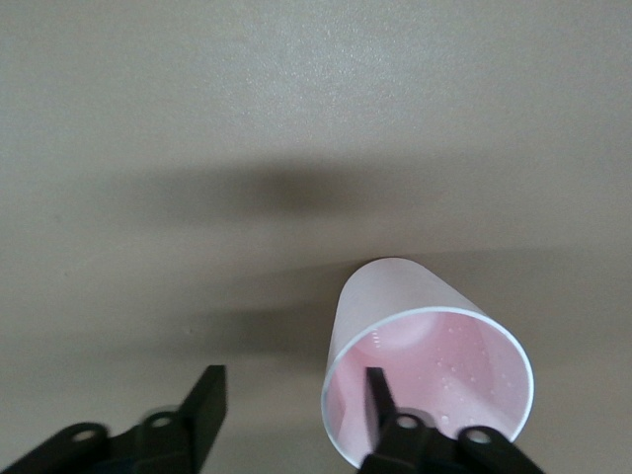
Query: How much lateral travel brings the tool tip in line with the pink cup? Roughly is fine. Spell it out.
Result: three inches right
